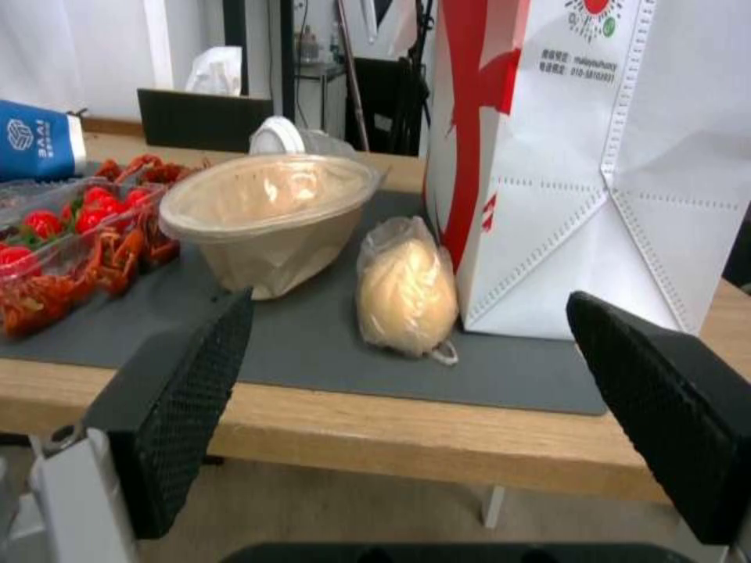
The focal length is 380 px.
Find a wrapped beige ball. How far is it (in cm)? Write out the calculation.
Pixel: (407, 292)
Opposite edges: (356, 289), (455, 290)
Size in pixels = √((455 − 356)² + (290 − 289)²) = 99 px
True size ≈ 7.4 cm
Depth = focal length × true size ÷ size in pixels = 380 × 7.4 ÷ 99 = 28.4 cm
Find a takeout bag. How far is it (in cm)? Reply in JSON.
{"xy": [595, 155], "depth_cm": 25.6}
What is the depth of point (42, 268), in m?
0.29
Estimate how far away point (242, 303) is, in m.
0.11
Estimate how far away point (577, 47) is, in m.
0.23
